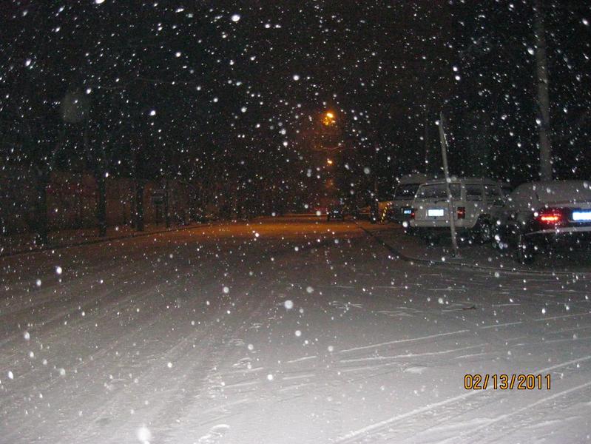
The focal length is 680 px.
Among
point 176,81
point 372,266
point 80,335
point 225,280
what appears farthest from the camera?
point 176,81

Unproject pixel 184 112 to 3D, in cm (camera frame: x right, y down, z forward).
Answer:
(-642, -631, 3906)

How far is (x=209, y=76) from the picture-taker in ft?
106

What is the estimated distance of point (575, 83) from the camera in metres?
18.6

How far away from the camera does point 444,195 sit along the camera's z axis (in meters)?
21.2

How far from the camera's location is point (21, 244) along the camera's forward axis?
2941cm

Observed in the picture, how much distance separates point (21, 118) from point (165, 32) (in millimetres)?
6644

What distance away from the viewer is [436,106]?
1077 inches

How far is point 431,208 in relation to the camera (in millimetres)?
20453

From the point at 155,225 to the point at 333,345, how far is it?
48.5m

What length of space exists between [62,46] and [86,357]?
849 inches

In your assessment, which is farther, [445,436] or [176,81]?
[176,81]

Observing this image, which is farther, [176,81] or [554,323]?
[176,81]

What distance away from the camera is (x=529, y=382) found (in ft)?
19.6

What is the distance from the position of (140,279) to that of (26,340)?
661 cm

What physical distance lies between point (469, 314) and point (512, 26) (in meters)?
11.4

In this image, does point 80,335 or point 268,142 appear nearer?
point 80,335

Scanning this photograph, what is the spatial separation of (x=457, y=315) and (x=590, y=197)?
19.3 ft

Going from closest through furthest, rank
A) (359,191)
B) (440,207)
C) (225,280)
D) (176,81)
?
(225,280) → (440,207) → (176,81) → (359,191)

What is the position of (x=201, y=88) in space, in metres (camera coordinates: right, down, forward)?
(-4.76, -6.77, 34.22)

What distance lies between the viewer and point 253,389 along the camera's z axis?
19.3 feet

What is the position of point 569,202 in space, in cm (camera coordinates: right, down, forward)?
(551, -39, 1359)

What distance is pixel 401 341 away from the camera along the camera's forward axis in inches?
305
